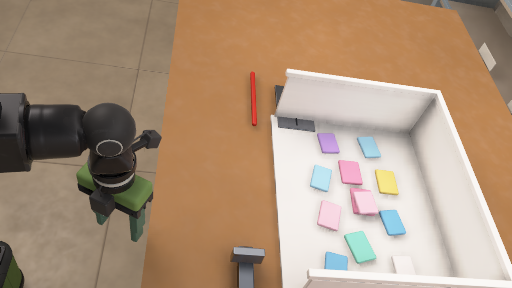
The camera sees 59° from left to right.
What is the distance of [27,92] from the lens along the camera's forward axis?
78.31 inches

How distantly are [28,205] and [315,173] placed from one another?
1190 mm

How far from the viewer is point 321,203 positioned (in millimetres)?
932

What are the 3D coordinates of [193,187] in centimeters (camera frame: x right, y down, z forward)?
(-12.5, 8.7, 91.0)

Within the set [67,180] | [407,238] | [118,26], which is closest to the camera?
[407,238]

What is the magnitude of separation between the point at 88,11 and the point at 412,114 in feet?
6.373

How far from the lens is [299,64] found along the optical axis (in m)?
1.226

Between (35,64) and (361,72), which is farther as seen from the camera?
(35,64)

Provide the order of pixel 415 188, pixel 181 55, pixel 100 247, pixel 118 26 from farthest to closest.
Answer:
1. pixel 118 26
2. pixel 100 247
3. pixel 181 55
4. pixel 415 188

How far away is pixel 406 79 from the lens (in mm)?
1284

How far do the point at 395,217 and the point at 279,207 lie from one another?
0.247m

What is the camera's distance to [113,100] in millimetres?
2063

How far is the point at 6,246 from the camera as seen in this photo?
1291mm

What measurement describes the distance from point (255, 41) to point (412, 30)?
548 millimetres

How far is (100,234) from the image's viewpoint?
1.651 meters

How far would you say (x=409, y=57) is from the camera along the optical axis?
1355mm

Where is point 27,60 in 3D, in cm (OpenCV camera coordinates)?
(-105.7, -38.6, 210.6)

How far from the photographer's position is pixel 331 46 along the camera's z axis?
4.291 feet

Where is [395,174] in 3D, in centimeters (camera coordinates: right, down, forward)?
(31.7, 6.9, 103.5)

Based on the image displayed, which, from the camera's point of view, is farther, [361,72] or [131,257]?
[131,257]

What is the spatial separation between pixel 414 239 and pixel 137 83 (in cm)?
159.0

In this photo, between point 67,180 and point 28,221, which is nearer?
point 28,221

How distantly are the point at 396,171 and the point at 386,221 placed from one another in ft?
0.502
